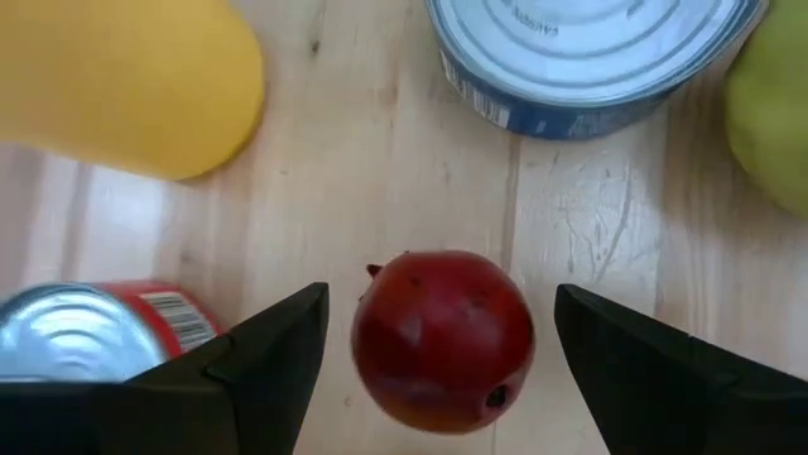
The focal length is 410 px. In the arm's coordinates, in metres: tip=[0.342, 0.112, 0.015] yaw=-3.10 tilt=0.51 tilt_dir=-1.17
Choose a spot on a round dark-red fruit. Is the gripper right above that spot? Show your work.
Round dark-red fruit: pixel (441, 340)
Where the gripper would land: (444, 300)
Offset right in the image ~ 0.001 m
Offset up in the image ~ -0.008 m
Image right, in the arm's axes = (cos(yaw), sin(yaw)) = (cos(-3.10), sin(-3.10)) = (-0.999, -0.042)
Image up, in the arm's axes = (-sin(yaw), cos(yaw)) = (0.042, -0.999)
Move = offset right * image right + offset up * image up = 0.001 * (-0.999, -0.042) + (-0.008) * (0.042, -0.999) = (-0.001, 0.008) m
New position = tip + move = (0.342, 0.112) + (-0.001, 0.008) = (0.341, 0.120) m
Distance to move = sqrt((-0.001)**2 + 0.008**2) = 0.008 m
Lined up (within 0.02 m)? 0.008 < 0.02, so yes
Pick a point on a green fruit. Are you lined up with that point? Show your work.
Green fruit: pixel (772, 114)
Where the gripper would land: (444, 300)
Offset right in the image ~ 0.073 m
Offset up in the image ~ 0.041 m
Image right, in the arm's axes = (cos(yaw), sin(yaw)) = (cos(-3.10), sin(-3.10)) = (-0.999, -0.042)
Image up, in the arm's axes = (-sin(yaw), cos(yaw)) = (0.042, -0.999)
Move = offset right * image right + offset up * image up = 0.073 * (-0.999, -0.042) + 0.041 * (0.042, -0.999) = (-0.071, -0.044) m
New position = tip + move = (0.342, 0.112) + (-0.071, -0.044) = (0.271, 0.068) m
Distance to move = sqrt((-0.071)**2 + (-0.044)**2) = 0.084 m
Lined up (within 0.02 m)? 0.084 >= 0.02, so no
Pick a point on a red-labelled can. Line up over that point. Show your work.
Red-labelled can: pixel (94, 335)
Where the gripper would land: (444, 300)
Offset right in the image ~ -0.110 m
Offset up in the image ~ -0.012 m
Image right, in the arm's axes = (cos(yaw), sin(yaw)) = (cos(-3.10), sin(-3.10)) = (-0.999, -0.042)
Image up, in the arm's axes = (-sin(yaw), cos(yaw)) = (0.042, -0.999)
Move = offset right * image right + offset up * image up = -0.110 * (-0.999, -0.042) + (-0.012) * (0.042, -0.999) = (0.109, 0.017) m
New position = tip + move = (0.342, 0.112) + (0.109, 0.017) = (0.451, 0.129) m
Distance to move = sqrt(0.109**2 + 0.017**2) = 0.110 m
Lined up before moving (within 0.02 m)? 0.110 >= 0.02, so no
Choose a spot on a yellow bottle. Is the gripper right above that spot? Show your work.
Yellow bottle: pixel (126, 82)
Where the gripper would land: (444, 300)
Offset right in the image ~ -0.077 m
Offset up in the image ~ 0.054 m
Image right, in the arm's axes = (cos(yaw), sin(yaw)) = (cos(-3.10), sin(-3.10)) = (-0.999, -0.042)
Image up, in the arm's axes = (-sin(yaw), cos(yaw)) = (0.042, -0.999)
Move = offset right * image right + offset up * image up = -0.077 * (-0.999, -0.042) + 0.054 * (0.042, -0.999) = (0.079, -0.051) m
New position = tip + move = (0.342, 0.112) + (0.079, -0.051) = (0.421, 0.061) m
Distance to move = sqrt(0.079**2 + (-0.051)**2) = 0.094 m
Lined up (within 0.02 m)? 0.094 >= 0.02, so no
